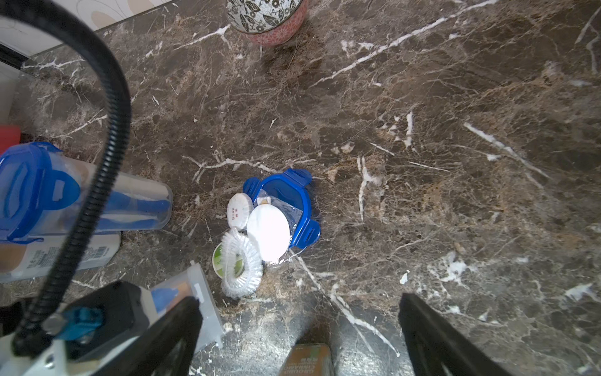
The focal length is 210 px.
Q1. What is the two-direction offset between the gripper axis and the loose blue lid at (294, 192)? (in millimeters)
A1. left: 8 millimeters, then down: 26 millimeters

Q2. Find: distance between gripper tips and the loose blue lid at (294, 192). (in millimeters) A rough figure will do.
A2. 154 millimeters

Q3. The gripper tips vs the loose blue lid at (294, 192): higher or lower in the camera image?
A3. lower

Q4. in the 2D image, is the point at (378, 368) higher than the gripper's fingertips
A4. no

